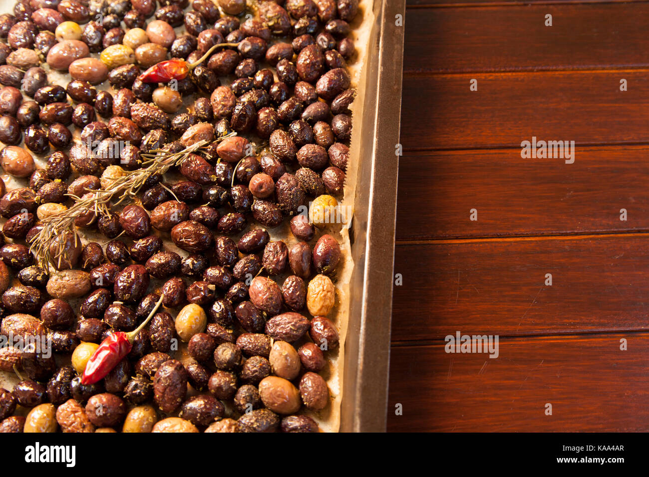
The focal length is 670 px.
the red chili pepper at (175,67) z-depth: 32.4 cm
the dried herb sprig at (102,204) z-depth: 28.6 cm
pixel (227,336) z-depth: 27.4 cm
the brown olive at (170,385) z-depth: 25.8 cm
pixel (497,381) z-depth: 28.0 cm
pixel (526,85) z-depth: 34.4 cm
